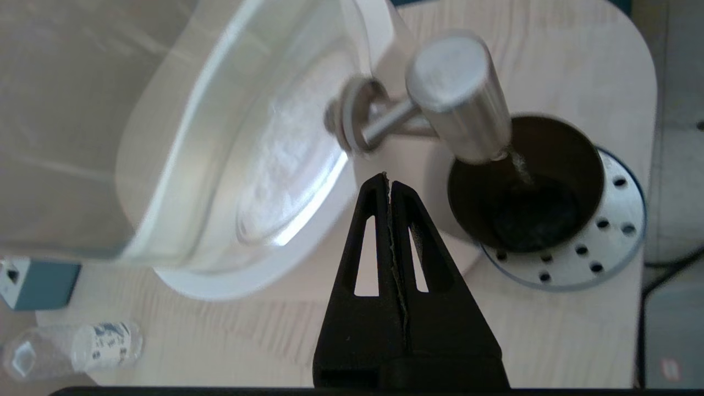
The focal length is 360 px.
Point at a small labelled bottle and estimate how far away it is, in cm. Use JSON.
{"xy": [55, 351], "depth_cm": 50.7}
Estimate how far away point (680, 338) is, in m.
0.629
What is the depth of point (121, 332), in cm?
57.1
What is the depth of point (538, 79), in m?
0.357
